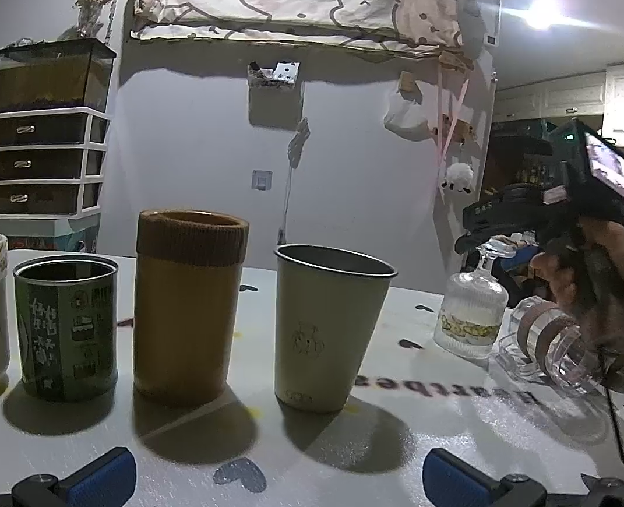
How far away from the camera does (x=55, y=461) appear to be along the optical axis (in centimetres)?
18.1

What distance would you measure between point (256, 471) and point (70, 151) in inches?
39.41

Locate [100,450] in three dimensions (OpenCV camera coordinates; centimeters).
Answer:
(-11.7, 10.4, 20.1)

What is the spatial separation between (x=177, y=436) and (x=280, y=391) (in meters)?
0.085

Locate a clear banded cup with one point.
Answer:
(554, 342)

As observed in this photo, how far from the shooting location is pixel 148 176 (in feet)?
3.901

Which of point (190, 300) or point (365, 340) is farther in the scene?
point (365, 340)

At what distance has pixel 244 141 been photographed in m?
1.206

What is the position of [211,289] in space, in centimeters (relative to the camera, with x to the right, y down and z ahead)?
(-6.0, 2.1, 25.6)

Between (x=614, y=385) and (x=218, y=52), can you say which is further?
(x=218, y=52)

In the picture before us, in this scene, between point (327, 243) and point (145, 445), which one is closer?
point (145, 445)

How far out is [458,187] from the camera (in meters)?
1.260

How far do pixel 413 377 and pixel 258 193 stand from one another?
37.14 inches

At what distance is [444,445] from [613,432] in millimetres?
207

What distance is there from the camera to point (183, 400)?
266 millimetres

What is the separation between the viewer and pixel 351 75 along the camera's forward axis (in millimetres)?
1200

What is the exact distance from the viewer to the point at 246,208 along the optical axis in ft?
4.074

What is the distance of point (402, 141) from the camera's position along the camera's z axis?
1.252 meters
